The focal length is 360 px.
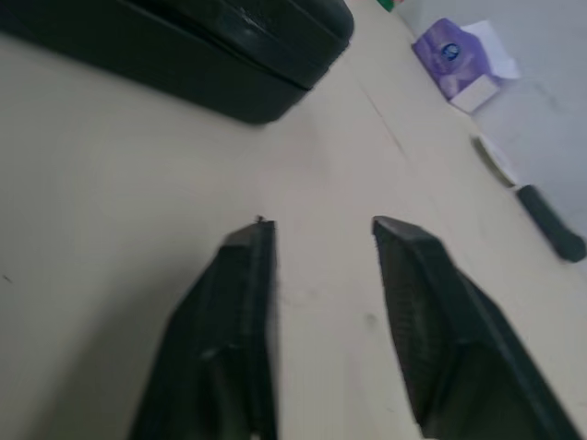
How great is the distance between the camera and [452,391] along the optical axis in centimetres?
6.2

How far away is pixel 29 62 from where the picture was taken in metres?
0.108

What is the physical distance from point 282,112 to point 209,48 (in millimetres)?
46

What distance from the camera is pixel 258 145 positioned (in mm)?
158

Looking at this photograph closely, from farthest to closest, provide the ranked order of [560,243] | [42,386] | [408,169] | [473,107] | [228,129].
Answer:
[473,107] → [560,243] → [408,169] → [228,129] → [42,386]

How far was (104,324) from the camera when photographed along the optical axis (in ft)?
0.268

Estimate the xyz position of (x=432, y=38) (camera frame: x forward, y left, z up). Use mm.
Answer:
(544, -208, 274)

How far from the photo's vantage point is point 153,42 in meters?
0.121

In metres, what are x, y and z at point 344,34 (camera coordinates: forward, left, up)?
(0.139, -0.019, 0.071)

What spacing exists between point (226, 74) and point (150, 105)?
0.030 metres

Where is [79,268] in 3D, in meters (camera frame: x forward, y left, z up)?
(0.085, 0.050, -0.011)

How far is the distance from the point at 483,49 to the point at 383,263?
21.21 inches

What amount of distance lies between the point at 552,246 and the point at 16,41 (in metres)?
0.568

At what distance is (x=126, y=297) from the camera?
8.7cm

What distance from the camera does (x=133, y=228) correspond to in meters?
0.099

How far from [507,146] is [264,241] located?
60.7 cm

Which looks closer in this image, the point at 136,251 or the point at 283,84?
the point at 136,251

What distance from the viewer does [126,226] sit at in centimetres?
9.8

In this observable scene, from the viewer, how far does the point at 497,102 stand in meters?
0.572

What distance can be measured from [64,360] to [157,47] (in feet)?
0.327

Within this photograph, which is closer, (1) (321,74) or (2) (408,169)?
(1) (321,74)

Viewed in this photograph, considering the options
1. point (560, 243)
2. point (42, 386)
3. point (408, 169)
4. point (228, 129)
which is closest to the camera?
point (42, 386)

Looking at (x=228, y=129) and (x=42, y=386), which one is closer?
(x=42, y=386)
